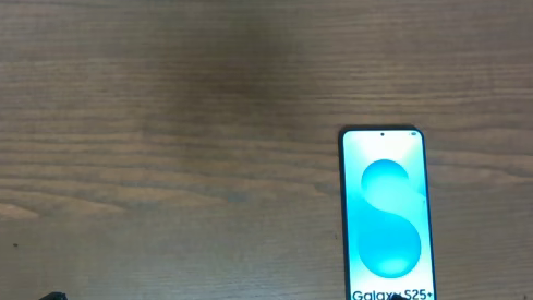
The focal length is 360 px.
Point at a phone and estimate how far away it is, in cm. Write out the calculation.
Position in the image: (386, 214)
Opposite edges: (343, 221), (429, 215)
Size in the image = sqrt((429 - 343)^2 + (221 - 215)^2) = 86 px
True size: about 7.5 cm
Distance = focal length * true size / size in the image = 360 * 7.5 / 86 = 31.4 cm
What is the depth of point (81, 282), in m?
0.30
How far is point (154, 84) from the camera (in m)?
0.32
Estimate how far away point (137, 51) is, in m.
0.32
